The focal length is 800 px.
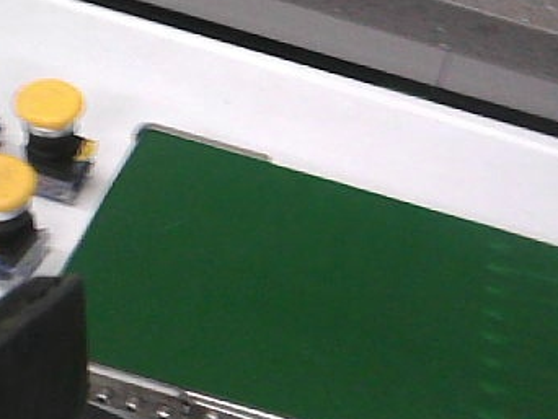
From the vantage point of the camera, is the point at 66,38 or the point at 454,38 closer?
the point at 454,38

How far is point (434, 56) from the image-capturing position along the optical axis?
0.603 metres

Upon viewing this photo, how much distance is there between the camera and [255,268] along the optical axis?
424 millimetres

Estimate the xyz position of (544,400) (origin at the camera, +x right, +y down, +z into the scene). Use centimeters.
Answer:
(13.1, 9.4, 39.4)

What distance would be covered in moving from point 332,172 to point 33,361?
483 mm

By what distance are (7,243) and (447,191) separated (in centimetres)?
29.2

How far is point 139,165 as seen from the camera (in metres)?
0.457

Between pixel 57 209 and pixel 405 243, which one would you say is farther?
pixel 57 209

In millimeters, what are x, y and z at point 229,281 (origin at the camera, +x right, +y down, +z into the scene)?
(-25, 36, 417)

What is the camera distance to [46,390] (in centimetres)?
9.3

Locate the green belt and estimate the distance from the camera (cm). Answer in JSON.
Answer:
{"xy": [377, 312], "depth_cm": 41.5}

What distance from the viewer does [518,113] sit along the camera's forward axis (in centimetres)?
62.4

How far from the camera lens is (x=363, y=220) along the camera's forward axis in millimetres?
452

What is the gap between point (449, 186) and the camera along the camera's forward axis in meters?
0.573

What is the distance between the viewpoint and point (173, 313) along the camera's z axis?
40.1 centimetres

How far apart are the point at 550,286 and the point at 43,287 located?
38.6cm

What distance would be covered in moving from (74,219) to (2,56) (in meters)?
0.162

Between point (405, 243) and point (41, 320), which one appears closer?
point (41, 320)
